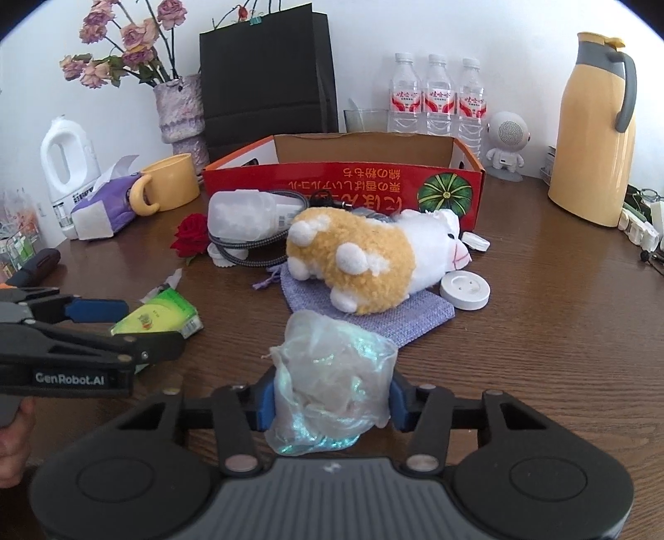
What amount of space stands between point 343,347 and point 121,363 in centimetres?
10.9

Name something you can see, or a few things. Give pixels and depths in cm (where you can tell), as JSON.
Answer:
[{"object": "crumpled clear plastic bag", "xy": [332, 386]}, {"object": "plush toy", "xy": [356, 260], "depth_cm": 18.2}, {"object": "lilac pouch", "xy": [398, 318], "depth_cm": 20.8}]

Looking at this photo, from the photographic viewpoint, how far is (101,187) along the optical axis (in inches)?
14.29

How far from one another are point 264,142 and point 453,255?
0.415 meters

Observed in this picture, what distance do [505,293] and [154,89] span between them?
0.762 meters

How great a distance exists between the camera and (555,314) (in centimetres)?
20.7

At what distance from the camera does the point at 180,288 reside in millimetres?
269

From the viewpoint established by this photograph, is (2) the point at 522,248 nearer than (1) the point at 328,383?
No

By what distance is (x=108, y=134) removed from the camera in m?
0.693

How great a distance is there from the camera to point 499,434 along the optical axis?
6.4 cm

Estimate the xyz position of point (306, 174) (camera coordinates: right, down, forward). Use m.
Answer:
(-0.030, -0.137, 0.318)

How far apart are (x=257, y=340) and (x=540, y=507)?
0.645ft

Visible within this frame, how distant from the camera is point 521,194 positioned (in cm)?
42.8

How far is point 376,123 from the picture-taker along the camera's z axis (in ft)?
1.723

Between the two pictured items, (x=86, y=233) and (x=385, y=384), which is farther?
(x=86, y=233)

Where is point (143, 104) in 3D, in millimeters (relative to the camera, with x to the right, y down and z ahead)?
(-535, -549, 617)

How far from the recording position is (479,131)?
18.55 inches

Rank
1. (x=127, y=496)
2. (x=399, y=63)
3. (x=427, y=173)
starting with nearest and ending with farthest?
1. (x=127, y=496)
2. (x=427, y=173)
3. (x=399, y=63)
